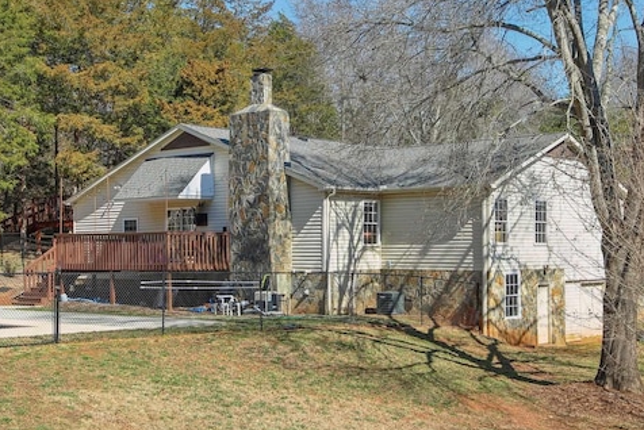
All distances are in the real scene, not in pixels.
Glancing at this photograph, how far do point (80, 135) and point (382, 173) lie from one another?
848 inches

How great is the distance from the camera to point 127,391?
45.9 ft

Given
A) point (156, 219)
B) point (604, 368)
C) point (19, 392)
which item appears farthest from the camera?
point (156, 219)

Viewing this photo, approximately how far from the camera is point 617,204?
14.2 m

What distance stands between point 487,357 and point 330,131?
83.6ft

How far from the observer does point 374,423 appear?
14.3 m

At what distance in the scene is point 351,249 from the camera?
25.3 metres

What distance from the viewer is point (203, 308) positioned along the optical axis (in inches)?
974

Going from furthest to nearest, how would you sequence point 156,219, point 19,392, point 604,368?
point 156,219 → point 604,368 → point 19,392

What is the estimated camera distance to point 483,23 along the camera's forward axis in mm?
16110

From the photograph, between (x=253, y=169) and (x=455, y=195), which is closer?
(x=455, y=195)

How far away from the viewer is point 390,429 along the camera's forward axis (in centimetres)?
1416

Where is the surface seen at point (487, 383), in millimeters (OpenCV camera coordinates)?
(3384, 3439, 18279)

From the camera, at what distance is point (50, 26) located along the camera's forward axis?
41.7 metres

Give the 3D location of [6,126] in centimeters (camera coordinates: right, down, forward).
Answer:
(-1307, -367, 3766)

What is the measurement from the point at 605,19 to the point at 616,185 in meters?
3.87

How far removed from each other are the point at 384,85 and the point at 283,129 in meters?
8.61

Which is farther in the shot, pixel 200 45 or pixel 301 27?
pixel 200 45

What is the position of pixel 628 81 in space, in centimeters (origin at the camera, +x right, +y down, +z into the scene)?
(598, -260, 1739)

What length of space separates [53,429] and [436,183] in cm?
1470

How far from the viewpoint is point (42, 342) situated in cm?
1664

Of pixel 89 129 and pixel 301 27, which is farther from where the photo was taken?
pixel 89 129

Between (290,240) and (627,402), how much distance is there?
36.0ft
